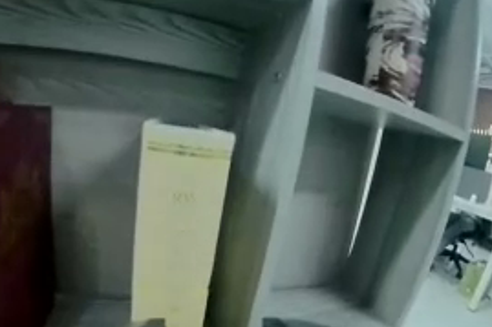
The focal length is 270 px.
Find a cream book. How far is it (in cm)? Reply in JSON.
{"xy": [183, 247], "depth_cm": 14.7}
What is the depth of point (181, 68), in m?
0.267
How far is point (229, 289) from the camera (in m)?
0.260
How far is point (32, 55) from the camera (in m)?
0.223
